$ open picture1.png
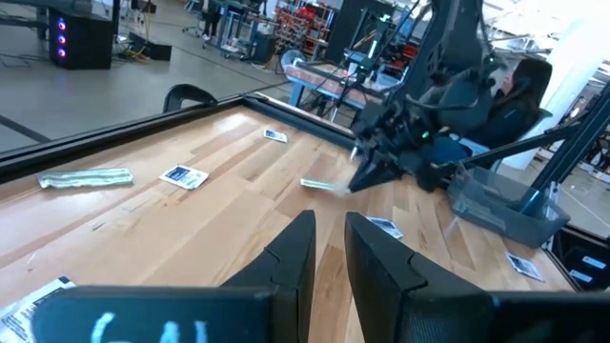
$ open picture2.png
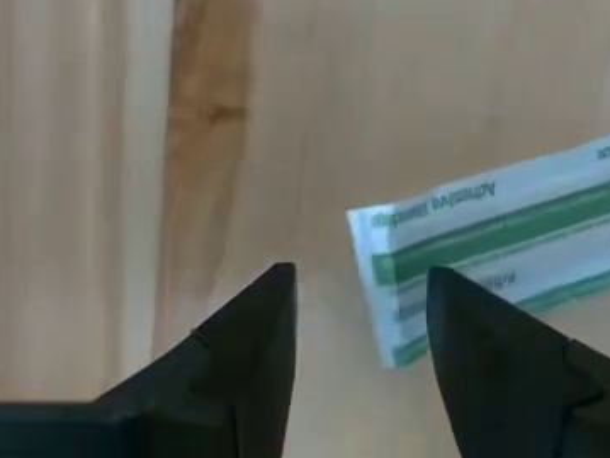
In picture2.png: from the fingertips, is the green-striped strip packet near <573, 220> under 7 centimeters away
Yes.
